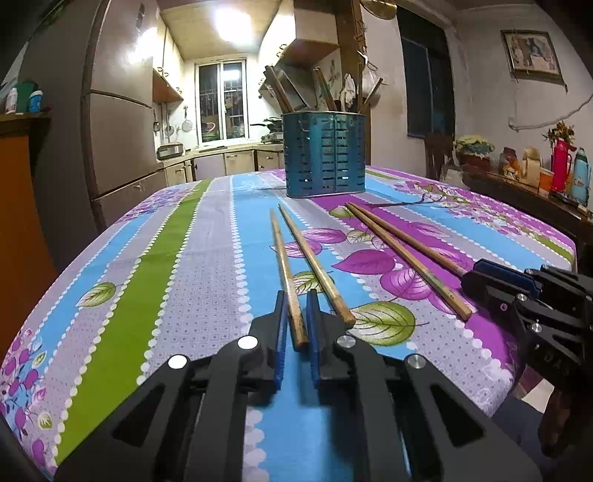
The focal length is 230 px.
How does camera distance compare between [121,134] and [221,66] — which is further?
[221,66]

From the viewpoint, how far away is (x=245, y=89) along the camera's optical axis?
2761 millimetres

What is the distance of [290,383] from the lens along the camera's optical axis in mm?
85

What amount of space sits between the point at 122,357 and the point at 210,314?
0.063m

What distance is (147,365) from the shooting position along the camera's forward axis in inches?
3.41

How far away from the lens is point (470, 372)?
0.233ft

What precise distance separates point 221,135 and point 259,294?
348.7 centimetres

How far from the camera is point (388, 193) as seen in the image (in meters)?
0.368

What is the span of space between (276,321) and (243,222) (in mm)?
191

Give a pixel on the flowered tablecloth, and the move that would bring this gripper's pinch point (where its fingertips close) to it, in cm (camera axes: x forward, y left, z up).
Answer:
(193,260), offset (5.7, 9.3, 2.2)

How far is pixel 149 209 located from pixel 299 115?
1.120ft

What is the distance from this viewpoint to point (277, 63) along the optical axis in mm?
1636

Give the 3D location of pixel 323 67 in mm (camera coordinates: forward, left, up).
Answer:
(1602, -238, 1624)

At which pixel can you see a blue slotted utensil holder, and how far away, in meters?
[324, 154], 0.335 meters

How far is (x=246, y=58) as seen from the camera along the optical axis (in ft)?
8.097

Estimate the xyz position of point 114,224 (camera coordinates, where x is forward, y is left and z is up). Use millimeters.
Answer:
(317, 336, 39)

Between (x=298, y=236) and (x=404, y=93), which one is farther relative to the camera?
(x=404, y=93)

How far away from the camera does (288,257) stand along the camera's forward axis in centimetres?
18.6

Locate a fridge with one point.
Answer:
(119,122)

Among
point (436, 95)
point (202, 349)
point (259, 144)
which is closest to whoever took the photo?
point (202, 349)
